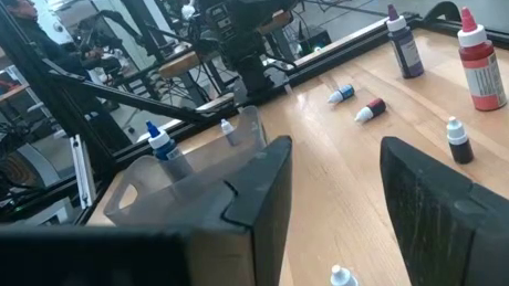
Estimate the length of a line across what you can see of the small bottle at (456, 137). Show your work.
Physical size ≈ 4.7 cm
Opposite edges: (450, 117), (465, 162)
Apparent size = √((465 - 450)² + (162 - 117)²) = 47 px
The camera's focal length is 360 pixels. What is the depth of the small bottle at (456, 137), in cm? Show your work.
Depth = focal length × physical size / apparent size = 360 × 4.7 / 47 = 36.0 cm
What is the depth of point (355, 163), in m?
0.426
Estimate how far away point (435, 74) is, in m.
0.543
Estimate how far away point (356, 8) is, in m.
3.936
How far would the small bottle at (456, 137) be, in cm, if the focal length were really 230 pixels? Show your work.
Depth = focal length × physical size / apparent size = 230 × 4.7 / 47 = 23.0 cm
